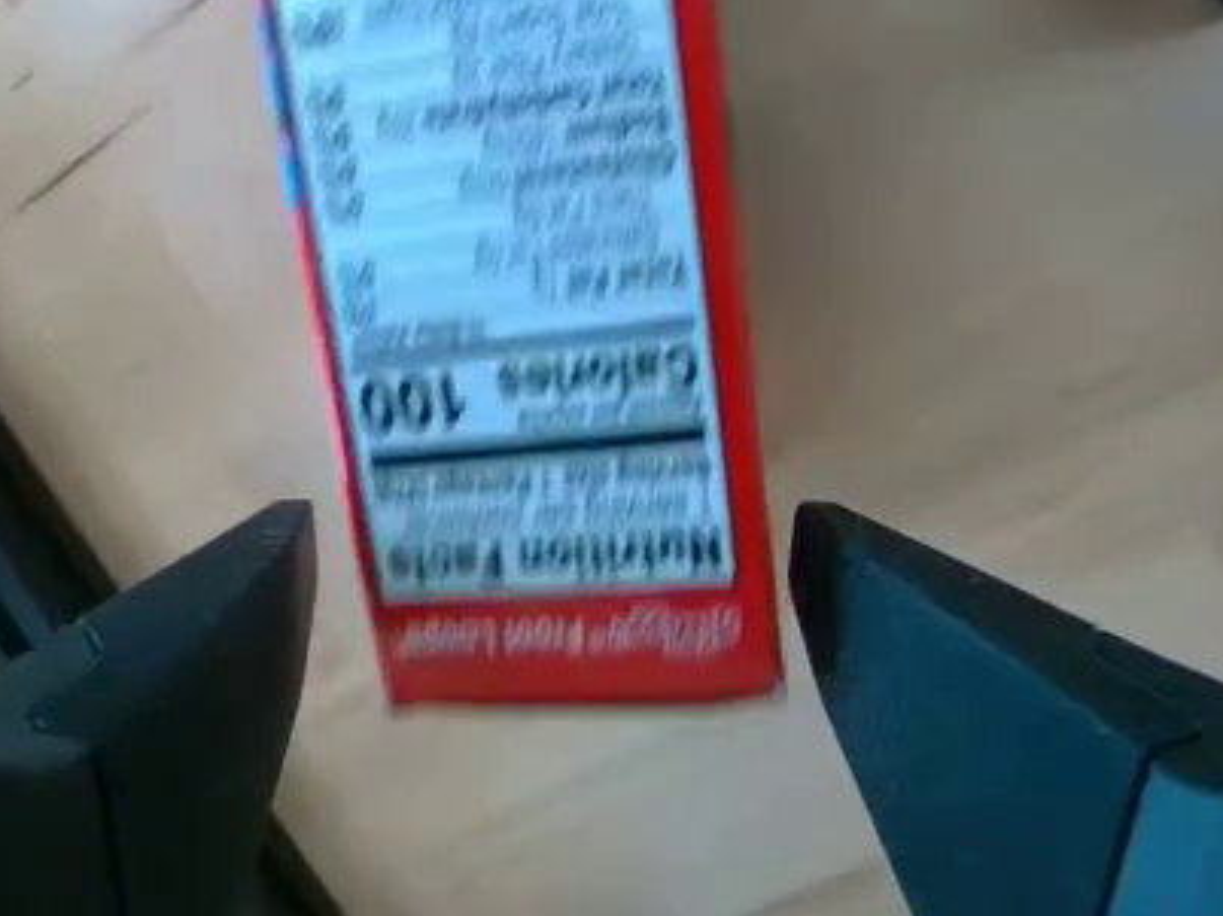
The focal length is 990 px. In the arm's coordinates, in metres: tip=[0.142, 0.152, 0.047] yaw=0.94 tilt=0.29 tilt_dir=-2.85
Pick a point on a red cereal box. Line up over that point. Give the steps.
Red cereal box: pixel (503, 251)
Where the gripper would land: (569, 551)
Error right in the picture ≈ -0.006 m
Error up in the picture ≈ 0.034 m
Picture right, in the arm's axes = (cos(yaw), sin(yaw)) = (cos(0.94), sin(0.94)) = (0.590, 0.808)
Picture up, in the arm's axes = (-sin(yaw), cos(yaw)) = (-0.808, 0.590)
Move = error right × picture right + error up × picture up = -0.006 × (0.590, 0.808) + 0.034 × (-0.808, 0.590) = (-0.031, 0.015) m
Goal = tip + move = (0.142, 0.152) + (-0.031, 0.015) = (0.111, 0.167) m
Distance to move = √((-0.031)² + 0.015²) = 0.034 m
Lined up already (within 0.02 m)? 0.034 ≥ 0.02, so no
